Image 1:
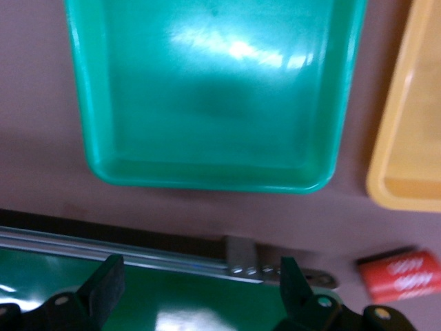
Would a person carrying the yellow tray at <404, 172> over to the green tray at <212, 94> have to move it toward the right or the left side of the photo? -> left
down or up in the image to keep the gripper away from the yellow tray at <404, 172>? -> down
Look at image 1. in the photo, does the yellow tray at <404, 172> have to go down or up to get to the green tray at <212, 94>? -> up
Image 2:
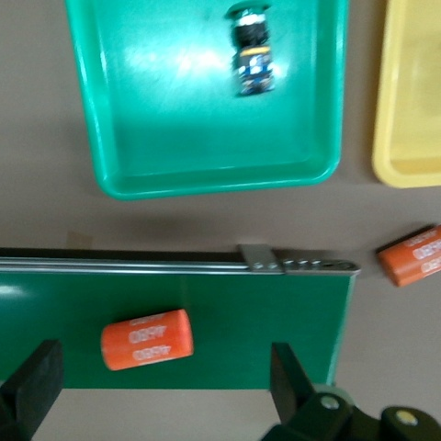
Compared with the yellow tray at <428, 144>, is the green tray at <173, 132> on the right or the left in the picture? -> left
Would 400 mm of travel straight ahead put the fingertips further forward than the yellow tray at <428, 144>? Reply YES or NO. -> YES
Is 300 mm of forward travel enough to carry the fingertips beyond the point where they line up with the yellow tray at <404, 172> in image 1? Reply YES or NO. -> YES
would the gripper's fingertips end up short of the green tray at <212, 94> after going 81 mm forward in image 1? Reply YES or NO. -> YES
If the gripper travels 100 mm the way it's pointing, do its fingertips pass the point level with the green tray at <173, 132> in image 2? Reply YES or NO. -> NO
